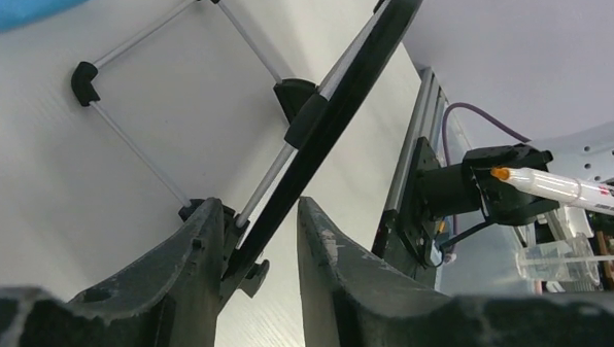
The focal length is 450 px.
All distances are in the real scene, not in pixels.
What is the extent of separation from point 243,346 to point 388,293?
0.24 meters

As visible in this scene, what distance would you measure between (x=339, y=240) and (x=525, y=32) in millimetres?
752

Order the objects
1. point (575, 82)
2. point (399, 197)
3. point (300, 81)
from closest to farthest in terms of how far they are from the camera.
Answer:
point (300, 81) < point (399, 197) < point (575, 82)

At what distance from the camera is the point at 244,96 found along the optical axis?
0.35 m

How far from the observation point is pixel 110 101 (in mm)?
249

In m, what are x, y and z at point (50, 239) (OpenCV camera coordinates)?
(-0.123, 0.032, 0.204)

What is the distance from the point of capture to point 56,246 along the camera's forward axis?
206 mm

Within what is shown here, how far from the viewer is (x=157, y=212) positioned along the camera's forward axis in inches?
10.20

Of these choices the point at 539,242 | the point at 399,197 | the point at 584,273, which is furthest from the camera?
the point at 539,242

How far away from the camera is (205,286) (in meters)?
0.10

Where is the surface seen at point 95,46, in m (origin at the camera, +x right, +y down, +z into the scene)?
(-0.125, -0.075, 0.248)

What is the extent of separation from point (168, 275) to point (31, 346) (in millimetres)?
50

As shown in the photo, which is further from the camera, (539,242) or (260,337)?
(539,242)

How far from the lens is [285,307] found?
0.34 meters

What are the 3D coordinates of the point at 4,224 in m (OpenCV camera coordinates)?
(-0.136, 0.023, 0.188)

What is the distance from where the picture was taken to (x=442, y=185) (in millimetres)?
569

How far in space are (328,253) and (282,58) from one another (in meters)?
0.35

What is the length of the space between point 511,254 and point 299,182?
0.95m

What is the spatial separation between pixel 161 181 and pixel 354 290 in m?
0.22

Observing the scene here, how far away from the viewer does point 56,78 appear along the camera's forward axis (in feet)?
0.73

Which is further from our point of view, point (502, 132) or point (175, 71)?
point (502, 132)

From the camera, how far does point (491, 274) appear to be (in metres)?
0.80

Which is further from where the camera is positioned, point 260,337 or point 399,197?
point 399,197
